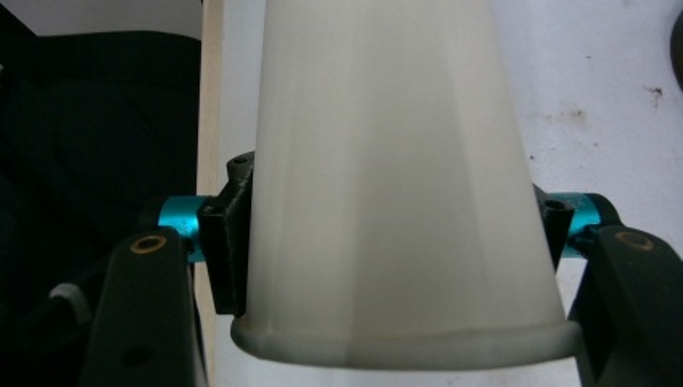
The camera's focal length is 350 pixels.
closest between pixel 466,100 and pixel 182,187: pixel 466,100
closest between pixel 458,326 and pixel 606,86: pixel 458,326
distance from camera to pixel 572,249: 8.4 cm
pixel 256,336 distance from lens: 7.0 cm
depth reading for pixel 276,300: 7.2 cm
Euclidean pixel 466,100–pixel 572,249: 4.4 cm
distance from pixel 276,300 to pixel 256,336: 0.8 cm
